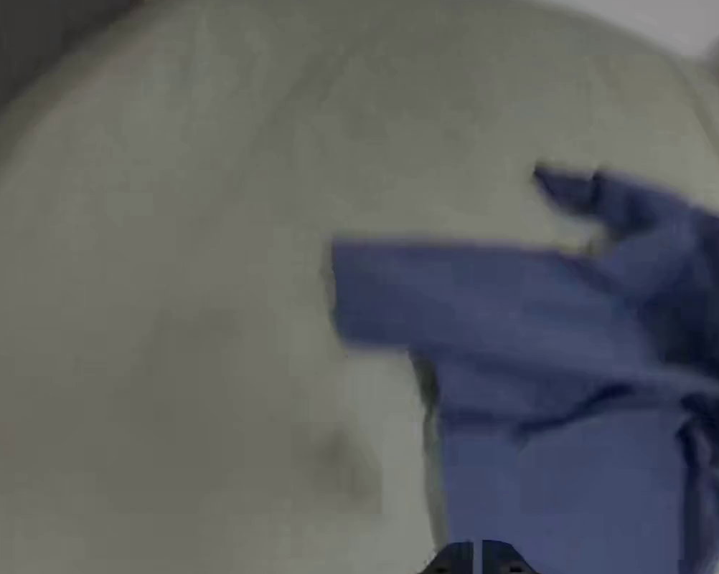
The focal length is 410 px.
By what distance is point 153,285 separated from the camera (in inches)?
8.81

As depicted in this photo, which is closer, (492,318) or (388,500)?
(388,500)

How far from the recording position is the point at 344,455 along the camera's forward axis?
0.549 ft

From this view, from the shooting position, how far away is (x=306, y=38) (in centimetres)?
43.4

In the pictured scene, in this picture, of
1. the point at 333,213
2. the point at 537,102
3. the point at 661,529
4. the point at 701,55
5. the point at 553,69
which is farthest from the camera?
the point at 701,55

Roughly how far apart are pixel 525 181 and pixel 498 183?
2.4cm

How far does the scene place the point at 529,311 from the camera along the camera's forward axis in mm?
202

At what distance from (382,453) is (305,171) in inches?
7.63

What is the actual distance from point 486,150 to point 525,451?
0.234 meters

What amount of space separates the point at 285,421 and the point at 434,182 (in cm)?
18.4

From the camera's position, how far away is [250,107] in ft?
1.098

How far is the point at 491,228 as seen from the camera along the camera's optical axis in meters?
0.251

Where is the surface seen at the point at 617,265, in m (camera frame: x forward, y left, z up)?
(0.216, -0.154, 0.020)

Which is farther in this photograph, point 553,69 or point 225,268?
point 553,69

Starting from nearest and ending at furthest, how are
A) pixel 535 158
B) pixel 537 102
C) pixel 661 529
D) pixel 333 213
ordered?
pixel 661 529 → pixel 333 213 → pixel 535 158 → pixel 537 102

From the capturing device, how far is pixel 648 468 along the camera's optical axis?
0.156m

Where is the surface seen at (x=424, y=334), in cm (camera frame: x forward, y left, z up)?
(19.9, -3.2, -2.3)

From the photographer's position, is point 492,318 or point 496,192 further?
point 496,192

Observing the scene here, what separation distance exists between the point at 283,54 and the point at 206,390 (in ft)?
1.204

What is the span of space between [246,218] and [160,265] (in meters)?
0.059

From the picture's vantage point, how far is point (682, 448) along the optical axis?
6.30 inches

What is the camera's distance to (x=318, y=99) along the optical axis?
13.37 inches

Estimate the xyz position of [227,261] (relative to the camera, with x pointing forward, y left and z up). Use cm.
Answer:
(23.2, 7.6, 1.7)
